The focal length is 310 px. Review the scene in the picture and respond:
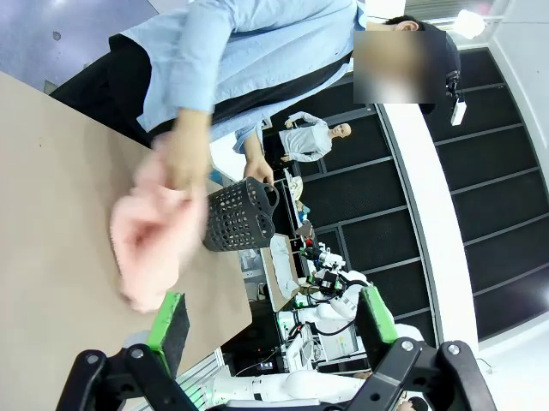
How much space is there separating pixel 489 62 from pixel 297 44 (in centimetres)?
557.3

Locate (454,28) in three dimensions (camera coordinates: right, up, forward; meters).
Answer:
(2.814, 2.838, 3.667)

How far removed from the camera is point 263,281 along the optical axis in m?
2.143

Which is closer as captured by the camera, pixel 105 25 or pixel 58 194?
pixel 58 194

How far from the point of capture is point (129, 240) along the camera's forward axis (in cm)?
57.6

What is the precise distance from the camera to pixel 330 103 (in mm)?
5036

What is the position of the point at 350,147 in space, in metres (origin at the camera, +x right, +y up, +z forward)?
(1.265, 1.036, 4.947)

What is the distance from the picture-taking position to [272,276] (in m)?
2.237

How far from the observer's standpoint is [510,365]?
9.942 feet

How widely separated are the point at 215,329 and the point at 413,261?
4366 millimetres

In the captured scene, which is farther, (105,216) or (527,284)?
(527,284)

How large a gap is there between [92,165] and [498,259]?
5187 millimetres

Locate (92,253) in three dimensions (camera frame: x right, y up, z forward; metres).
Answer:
(-0.334, -0.080, 0.503)

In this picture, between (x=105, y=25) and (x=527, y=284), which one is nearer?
(x=105, y=25)

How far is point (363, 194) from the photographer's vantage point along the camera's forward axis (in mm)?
4833

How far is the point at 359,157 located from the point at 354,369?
3.382 meters

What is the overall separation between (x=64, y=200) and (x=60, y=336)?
0.765 ft

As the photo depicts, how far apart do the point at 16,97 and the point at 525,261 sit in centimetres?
568.2

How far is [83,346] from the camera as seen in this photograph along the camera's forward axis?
0.414 metres

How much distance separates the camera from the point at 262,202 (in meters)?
1.129

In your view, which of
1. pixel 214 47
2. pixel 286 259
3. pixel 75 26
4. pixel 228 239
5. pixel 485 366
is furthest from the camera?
pixel 485 366

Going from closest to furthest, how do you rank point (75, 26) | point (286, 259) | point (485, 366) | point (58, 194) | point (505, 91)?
point (58, 194), point (75, 26), point (286, 259), point (485, 366), point (505, 91)

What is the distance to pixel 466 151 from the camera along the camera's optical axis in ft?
13.729
